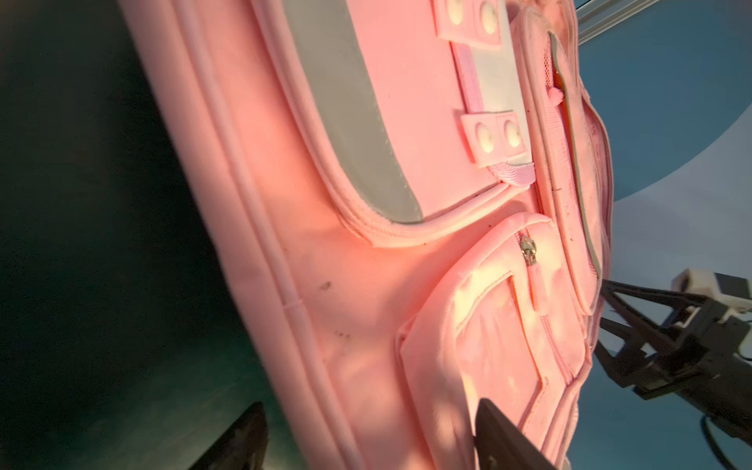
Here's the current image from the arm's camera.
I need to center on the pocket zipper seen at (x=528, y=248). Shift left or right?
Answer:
right
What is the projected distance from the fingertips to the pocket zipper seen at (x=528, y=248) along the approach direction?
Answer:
8.1 cm
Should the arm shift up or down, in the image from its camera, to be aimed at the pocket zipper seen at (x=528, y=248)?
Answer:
up
